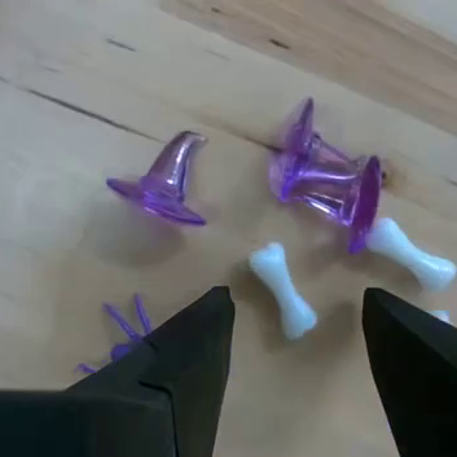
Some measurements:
If the gripper's lateral error is its position minus the purple spider's, with leftward positive in the camera view, is that error positive or negative?
Negative
Would a small rightward step of the gripper, as seen by the wrist camera, shrink its side-to-side gap to the purple spider?
No
Sorting detections by x descending, would the purple witch hat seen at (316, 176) come before or after an object sitting exactly at the image centre?
Before
